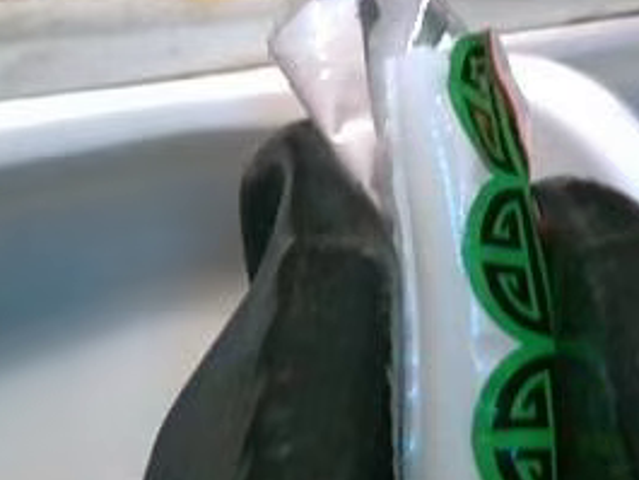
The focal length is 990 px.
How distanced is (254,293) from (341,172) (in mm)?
18

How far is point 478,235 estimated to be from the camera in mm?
76

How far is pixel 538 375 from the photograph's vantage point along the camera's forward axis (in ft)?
0.24

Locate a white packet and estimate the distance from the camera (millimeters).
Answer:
(456, 358), 73 millimeters

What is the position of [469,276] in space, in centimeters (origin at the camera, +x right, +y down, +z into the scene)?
(1.1, 0.3, 7.5)

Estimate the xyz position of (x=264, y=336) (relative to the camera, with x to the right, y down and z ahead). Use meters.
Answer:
(-0.004, 0.006, 0.067)

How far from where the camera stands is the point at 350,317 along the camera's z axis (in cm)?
6.9

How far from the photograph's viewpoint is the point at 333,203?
0.264ft

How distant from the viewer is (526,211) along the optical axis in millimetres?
78

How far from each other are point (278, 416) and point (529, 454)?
0.064 feet

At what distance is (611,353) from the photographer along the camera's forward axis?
2.60 inches

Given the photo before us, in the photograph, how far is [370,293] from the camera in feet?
0.23

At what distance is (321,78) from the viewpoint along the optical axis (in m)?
0.09
